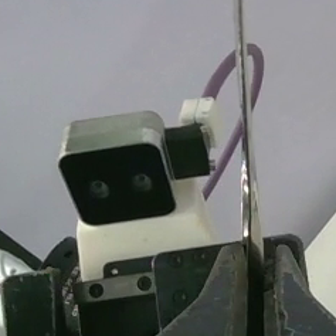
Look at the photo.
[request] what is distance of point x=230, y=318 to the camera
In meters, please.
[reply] 0.096 m
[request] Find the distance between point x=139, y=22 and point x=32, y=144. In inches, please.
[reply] 9.1 in
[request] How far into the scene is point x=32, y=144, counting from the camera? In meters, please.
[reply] 0.911 m
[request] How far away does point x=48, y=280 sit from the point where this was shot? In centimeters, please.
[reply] 24.3 cm
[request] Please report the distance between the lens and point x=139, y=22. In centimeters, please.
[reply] 86.0 cm
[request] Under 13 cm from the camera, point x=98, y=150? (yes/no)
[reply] no
